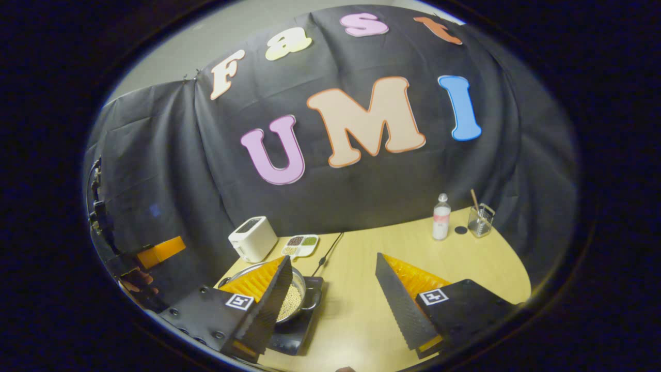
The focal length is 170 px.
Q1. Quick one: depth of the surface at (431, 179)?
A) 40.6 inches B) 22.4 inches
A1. B) 22.4 inches

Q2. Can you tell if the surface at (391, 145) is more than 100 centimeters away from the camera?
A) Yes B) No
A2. B) No

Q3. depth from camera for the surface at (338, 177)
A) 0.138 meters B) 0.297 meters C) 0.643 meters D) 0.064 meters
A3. C) 0.643 meters

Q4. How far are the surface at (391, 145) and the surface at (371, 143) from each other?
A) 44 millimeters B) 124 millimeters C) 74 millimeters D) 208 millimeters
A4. C) 74 millimeters

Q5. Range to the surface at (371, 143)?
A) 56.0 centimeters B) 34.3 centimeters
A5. A) 56.0 centimeters

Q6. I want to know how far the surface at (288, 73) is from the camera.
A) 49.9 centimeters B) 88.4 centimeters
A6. A) 49.9 centimeters

